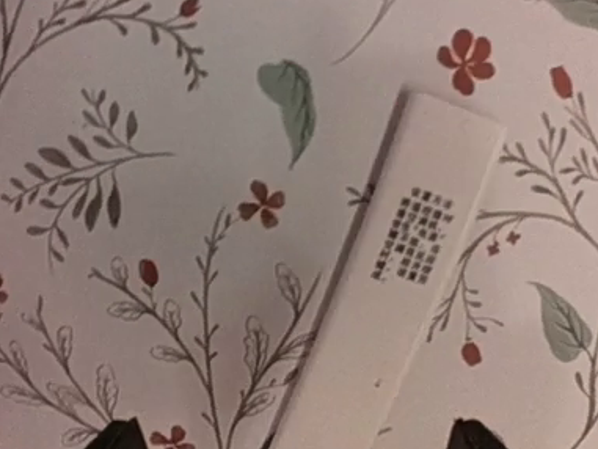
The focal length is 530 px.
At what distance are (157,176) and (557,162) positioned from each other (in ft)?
0.370

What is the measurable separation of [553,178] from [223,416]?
12.0cm

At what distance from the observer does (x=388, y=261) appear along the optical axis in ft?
0.462

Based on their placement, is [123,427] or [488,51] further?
[488,51]

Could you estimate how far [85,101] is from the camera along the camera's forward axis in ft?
0.461

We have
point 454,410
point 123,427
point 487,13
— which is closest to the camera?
point 123,427

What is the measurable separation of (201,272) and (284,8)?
0.076m

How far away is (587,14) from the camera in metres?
0.132

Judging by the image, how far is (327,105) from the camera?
0.139 m

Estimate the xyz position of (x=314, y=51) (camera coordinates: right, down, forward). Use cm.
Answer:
(0.4, -4.6, 13.6)

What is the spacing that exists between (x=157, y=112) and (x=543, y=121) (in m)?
0.108

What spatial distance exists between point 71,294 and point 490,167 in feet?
0.413

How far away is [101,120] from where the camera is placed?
0.464 feet

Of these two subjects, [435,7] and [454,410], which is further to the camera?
[454,410]

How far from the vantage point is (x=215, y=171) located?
143mm

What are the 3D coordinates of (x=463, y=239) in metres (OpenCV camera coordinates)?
(0.044, 0.004, 0.140)

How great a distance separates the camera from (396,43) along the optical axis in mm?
135

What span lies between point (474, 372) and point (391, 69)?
0.092 meters

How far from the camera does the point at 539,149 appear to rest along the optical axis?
0.139 m

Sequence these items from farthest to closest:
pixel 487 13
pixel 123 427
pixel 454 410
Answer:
pixel 454 410 > pixel 487 13 > pixel 123 427

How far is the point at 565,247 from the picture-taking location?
144 millimetres

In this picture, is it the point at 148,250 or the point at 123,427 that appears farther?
the point at 148,250

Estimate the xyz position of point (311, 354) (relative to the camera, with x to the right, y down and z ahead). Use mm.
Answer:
(4, 37, 150)
